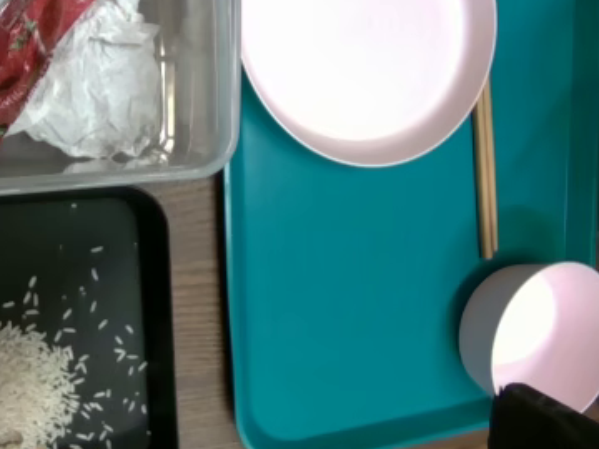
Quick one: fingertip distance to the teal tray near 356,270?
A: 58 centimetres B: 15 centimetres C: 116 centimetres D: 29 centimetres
D
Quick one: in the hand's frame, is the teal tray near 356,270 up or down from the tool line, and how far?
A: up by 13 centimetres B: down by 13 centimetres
B
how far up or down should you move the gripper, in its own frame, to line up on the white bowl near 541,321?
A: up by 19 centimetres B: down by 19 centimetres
B
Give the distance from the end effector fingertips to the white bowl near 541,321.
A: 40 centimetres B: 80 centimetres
A
